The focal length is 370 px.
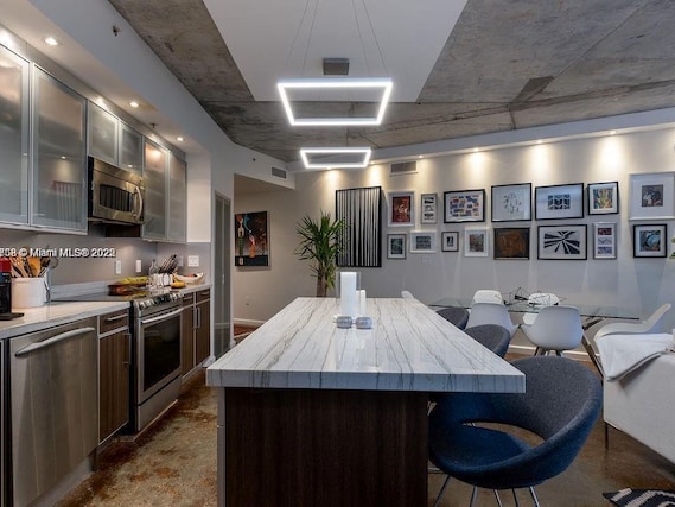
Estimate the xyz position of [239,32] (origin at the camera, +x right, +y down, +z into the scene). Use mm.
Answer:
(-707, -1587, 2687)

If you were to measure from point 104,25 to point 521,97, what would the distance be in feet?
12.5

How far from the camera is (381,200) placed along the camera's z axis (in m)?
5.87

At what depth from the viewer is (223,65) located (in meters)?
3.30

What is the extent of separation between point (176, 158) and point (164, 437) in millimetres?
2836

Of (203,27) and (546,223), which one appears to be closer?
(203,27)

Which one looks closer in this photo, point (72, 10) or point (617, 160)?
point (72, 10)

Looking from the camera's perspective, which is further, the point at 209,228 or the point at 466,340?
the point at 209,228

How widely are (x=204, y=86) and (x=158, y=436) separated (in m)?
3.12

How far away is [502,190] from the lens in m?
5.11

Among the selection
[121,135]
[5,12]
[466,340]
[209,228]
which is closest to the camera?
[466,340]

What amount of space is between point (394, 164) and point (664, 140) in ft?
10.8

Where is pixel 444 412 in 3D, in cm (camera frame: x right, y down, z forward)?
(44, 65, 153)

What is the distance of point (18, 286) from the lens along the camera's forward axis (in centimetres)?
223

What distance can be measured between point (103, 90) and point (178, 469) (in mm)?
2638

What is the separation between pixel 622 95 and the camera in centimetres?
393

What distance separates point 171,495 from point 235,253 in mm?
5398

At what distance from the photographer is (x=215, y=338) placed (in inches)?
181

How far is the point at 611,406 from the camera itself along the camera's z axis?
8.01ft

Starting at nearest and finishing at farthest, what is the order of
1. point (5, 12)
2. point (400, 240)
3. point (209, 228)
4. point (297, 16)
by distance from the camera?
point (5, 12)
point (297, 16)
point (209, 228)
point (400, 240)

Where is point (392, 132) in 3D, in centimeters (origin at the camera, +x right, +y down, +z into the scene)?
(75, -165, 508)

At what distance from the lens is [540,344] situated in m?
3.47

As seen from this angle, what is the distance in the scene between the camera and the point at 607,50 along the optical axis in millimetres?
3030
